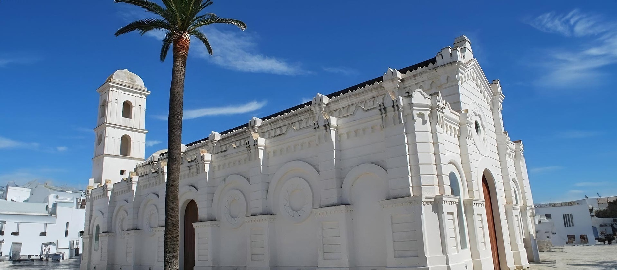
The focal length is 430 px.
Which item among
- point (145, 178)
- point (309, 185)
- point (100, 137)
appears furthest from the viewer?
point (100, 137)

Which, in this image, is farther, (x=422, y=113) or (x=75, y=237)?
(x=75, y=237)

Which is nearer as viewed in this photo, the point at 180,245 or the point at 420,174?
the point at 420,174

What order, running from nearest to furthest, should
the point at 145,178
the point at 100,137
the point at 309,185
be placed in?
the point at 309,185, the point at 145,178, the point at 100,137

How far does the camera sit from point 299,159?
1870 cm

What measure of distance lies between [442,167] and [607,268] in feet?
31.9

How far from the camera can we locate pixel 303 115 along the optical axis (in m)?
24.8

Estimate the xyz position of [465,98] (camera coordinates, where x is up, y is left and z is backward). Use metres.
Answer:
(1.67, -7.19, -19.69)

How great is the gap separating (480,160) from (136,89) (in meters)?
33.1

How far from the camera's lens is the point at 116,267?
30.5 metres

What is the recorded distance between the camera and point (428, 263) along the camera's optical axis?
45.8 feet

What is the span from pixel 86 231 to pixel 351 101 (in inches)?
1036

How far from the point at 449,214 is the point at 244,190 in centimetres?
1009

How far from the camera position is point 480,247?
16.6m

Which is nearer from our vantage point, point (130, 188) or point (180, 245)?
point (180, 245)

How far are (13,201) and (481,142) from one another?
235ft

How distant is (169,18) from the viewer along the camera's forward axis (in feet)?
58.1

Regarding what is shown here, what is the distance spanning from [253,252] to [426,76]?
37.9ft

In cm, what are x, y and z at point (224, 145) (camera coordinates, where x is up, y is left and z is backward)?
(-72, 557, -2862)

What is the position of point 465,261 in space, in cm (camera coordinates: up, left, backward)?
(-455, -565, -1542)

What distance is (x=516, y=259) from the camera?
1994 cm

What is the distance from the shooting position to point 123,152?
4131 cm

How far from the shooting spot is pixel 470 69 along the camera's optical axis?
20641 millimetres
